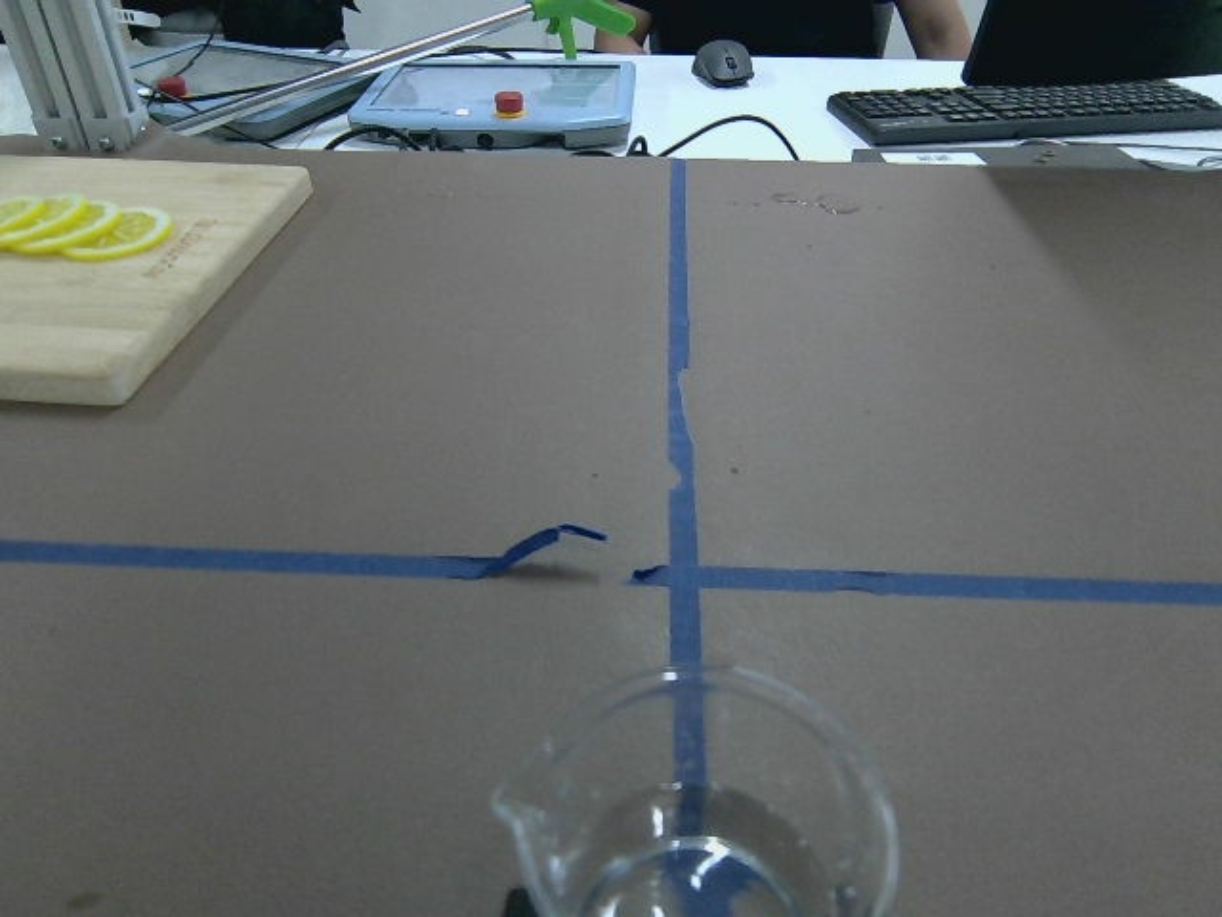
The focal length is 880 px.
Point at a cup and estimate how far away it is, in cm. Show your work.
Pixel: (697, 791)
Edge pixels: (495, 791), (884, 791)
Size in pixels = 884 - 495 = 389 px
Actual size ~ 10.5 cm
Depth = focal length * actual size / size in pixels = 880 * 10.5 / 389 = 23.8 cm
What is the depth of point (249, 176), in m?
0.537
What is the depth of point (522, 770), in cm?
24.4
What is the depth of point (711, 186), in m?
0.578
